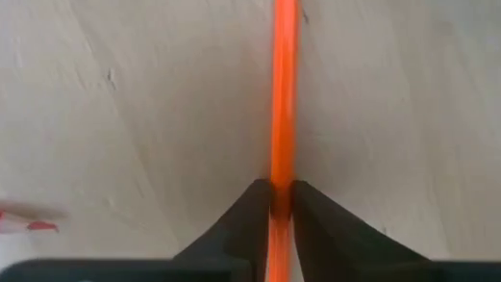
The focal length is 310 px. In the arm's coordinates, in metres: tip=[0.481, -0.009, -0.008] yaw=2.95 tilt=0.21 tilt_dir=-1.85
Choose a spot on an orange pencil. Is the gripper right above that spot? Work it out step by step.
Orange pencil: pixel (284, 89)
Where the gripper would land: (282, 199)
Error right in the image ~ -0.001 m
Error up in the image ~ 0.037 m
Image right, in the arm's axes = (cos(yaw), sin(yaw)) = (cos(2.95), sin(2.95)) = (-0.982, 0.190)
Image up, in the arm's axes = (-sin(yaw), cos(yaw)) = (-0.190, -0.982)
Move = error right * image right + error up * image up = -0.001 * (-0.982, 0.190) + 0.037 * (-0.190, -0.982) = (-0.006, -0.037) m
Target = tip + move = (0.481, -0.009) + (-0.006, -0.037) = (0.475, -0.046) m
Length of the move = sqrt((-0.006)**2 + (-0.037)**2) = 0.037 m
Lined up (within 0.02 m)? 0.037 >= 0.02, so no
